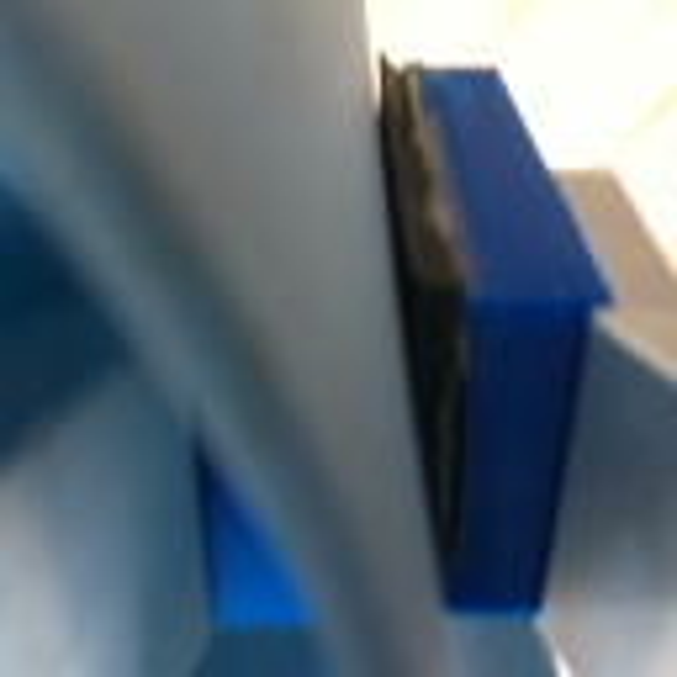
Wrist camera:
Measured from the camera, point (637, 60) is 317 mm away.
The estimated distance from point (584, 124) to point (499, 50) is 51 mm.
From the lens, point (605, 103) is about 322 mm away.
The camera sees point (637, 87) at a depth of 320 mm.
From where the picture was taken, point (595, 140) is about 328 mm away.
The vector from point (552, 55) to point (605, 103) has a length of 32 mm.
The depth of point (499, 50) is 317 mm.
